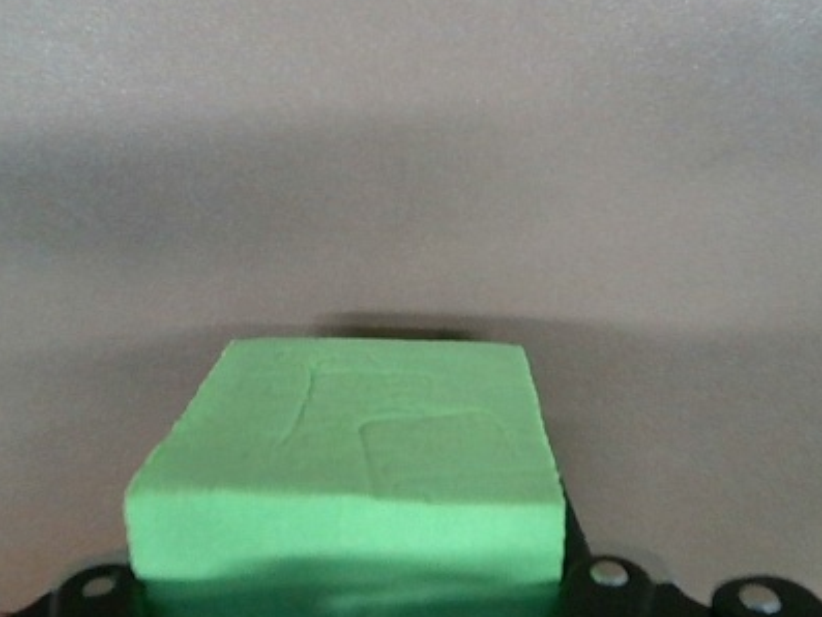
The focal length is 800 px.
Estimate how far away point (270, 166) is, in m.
0.180
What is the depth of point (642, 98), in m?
0.171
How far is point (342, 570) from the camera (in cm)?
10.5
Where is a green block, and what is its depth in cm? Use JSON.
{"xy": [344, 520], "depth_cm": 10.4}
